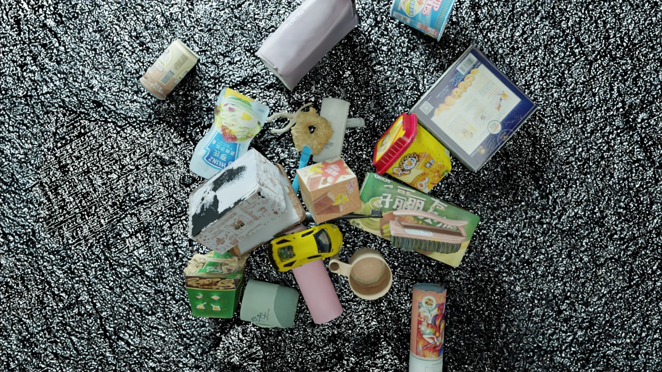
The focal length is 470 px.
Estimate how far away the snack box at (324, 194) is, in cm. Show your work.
Edges: (302, 198), (357, 180)
True size across the line of sight: about 11.3 cm
Apparent size = sqrt((357 - 302)^2 + (198 - 180)^2) = 58 px
Distance from the camera = focal length * true size / apparent size = 470 * 11.3 / 58 = 91.6 cm
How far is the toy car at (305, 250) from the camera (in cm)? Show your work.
Edges: (269, 258), (342, 234)
True size across the line of sight: about 14.9 cm
Apparent size = sqrt((342 - 269)^2 + (258 - 234)^2) = 77 px
Distance from the camera = focal length * true size / apparent size = 470 * 14.9 / 77 = 90.9 cm
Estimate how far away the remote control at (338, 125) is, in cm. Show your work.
Edges: (334, 97), (323, 161)
True size across the line of sight: about 13.0 cm
Apparent size = sqrt((334 - 323)^2 + (161 - 97)^2) = 65 px
Distance from the camera = focal length * true size / apparent size = 470 * 13.0 / 65 = 94.0 cm
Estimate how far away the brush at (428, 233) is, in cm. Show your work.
Edges: (389, 229), (466, 234)
True size across the line of sight: about 14.5 cm
Apparent size = sqrt((466 - 389)^2 + (234 - 229)^2) = 77 px
Distance from the camera = focal length * true size / apparent size = 470 * 14.5 / 77 = 88.5 cm
